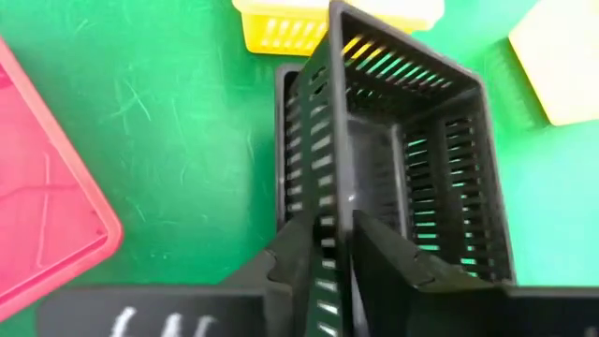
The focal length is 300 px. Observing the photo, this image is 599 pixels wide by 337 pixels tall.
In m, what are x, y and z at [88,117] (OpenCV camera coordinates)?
(-0.114, -0.028, 0.161)

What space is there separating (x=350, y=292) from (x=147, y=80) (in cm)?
15.9

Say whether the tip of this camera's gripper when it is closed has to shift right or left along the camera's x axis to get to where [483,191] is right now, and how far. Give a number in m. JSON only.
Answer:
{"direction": "right", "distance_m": 0.082}

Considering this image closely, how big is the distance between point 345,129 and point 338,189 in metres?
0.021

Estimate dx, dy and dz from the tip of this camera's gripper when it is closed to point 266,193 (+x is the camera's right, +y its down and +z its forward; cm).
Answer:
(-3.1, -0.5, 6.8)

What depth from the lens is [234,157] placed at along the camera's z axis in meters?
0.177

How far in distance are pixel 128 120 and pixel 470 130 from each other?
18.5 centimetres

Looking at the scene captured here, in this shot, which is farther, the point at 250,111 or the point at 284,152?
the point at 250,111

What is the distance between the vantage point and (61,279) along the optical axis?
9.7 cm

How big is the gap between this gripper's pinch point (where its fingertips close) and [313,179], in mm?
17

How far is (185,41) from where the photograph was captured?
183mm

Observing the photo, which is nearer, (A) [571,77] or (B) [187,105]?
(B) [187,105]

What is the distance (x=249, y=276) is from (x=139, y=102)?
148mm

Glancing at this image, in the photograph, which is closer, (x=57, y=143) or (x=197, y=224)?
(x=57, y=143)

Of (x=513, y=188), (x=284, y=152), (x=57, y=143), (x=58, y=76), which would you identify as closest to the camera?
(x=57, y=143)

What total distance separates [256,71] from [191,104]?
4.5cm

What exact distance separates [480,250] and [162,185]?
6.69 inches

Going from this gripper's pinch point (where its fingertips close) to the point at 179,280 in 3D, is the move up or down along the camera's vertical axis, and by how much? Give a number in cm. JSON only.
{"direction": "down", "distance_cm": 3.9}

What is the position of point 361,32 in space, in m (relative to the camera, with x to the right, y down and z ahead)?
(0.024, -0.056, 0.122)

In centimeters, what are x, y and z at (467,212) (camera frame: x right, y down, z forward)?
(8.8, 2.2, 16.0)

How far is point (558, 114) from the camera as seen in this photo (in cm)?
24.1

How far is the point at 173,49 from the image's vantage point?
180 mm

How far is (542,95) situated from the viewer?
0.802ft

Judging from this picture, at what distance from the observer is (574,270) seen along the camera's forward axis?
0.222 metres

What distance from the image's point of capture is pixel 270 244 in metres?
0.077

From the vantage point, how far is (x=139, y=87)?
6.75 inches

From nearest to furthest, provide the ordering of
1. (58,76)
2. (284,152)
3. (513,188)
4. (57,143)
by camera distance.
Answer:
(57,143)
(284,152)
(58,76)
(513,188)
